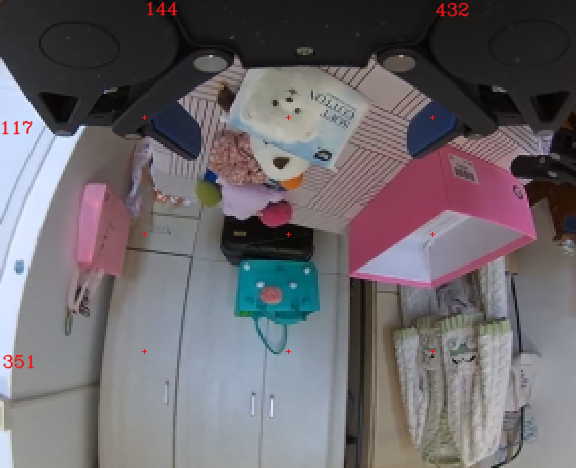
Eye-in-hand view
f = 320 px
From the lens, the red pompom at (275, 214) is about 22.2 in away.
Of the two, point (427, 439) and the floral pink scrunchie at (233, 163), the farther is point (427, 439).
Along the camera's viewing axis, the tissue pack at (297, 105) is 12.4 in out.
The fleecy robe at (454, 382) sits 39.8 in from the camera.
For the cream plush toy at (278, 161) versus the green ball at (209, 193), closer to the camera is the cream plush toy.
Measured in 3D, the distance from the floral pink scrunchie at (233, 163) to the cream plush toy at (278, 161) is 4.3 in.
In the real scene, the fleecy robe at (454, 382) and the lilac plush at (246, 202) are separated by 41.9 in, point to point.
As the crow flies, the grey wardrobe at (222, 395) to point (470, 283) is 57.4 in.
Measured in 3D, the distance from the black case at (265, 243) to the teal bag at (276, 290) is 7.0 in.
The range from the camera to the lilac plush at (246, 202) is 19.7 in.
